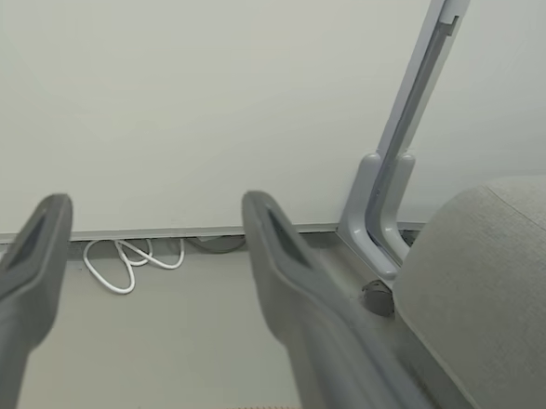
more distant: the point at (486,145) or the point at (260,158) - the point at (486,145)
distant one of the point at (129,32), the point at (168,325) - the point at (168,325)
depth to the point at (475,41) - 34.3in
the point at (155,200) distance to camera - 31.3in
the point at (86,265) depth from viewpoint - 31.8in
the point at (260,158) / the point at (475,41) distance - 16.9in
